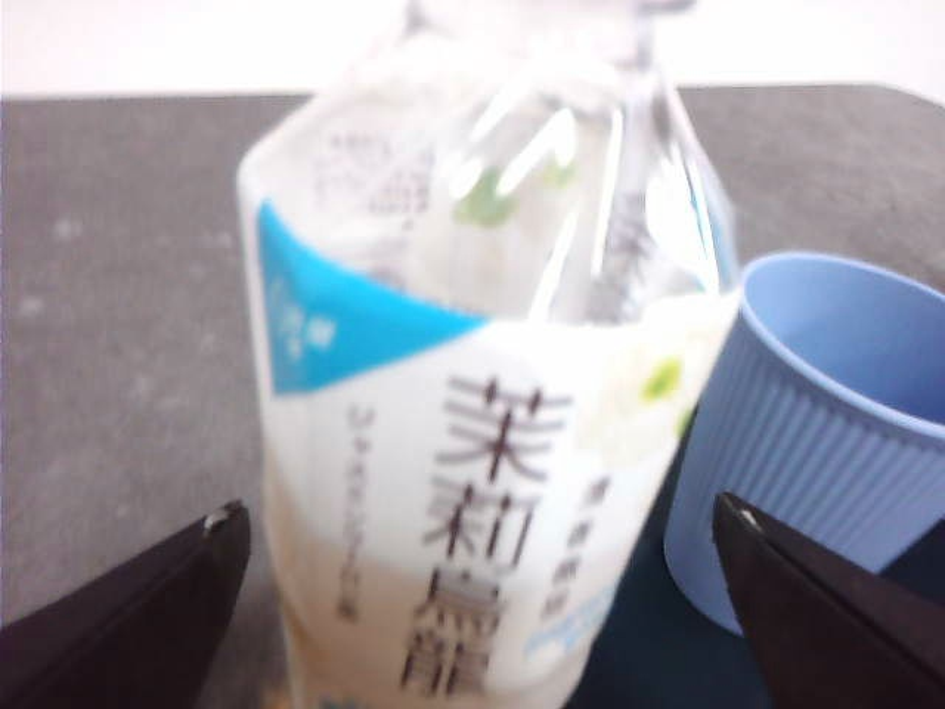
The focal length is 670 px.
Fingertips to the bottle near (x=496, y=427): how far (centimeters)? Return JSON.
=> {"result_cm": 5.7}
